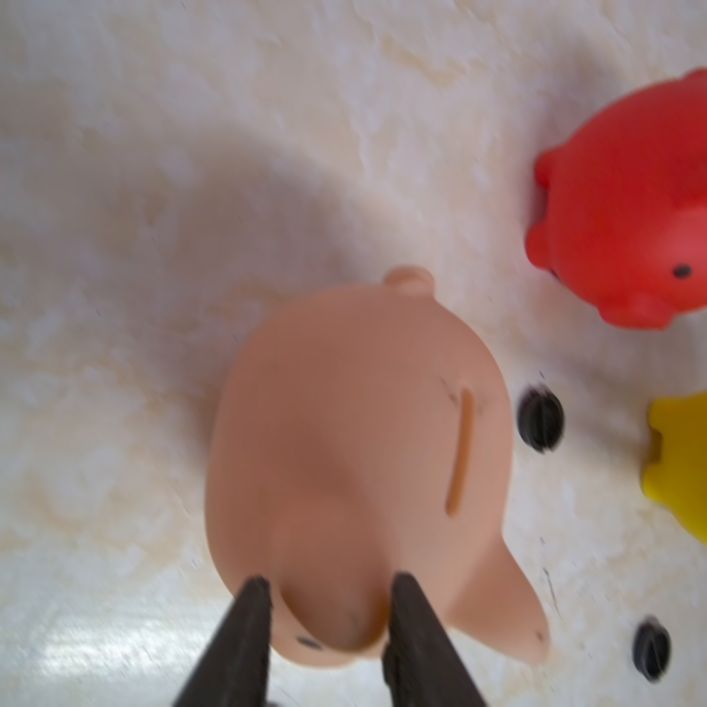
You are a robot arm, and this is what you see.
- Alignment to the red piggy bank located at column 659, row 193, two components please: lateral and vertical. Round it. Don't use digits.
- Fifteen centimetres to the right, six centimetres up
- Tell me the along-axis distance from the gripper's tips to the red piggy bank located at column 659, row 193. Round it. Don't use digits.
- Fifteen centimetres
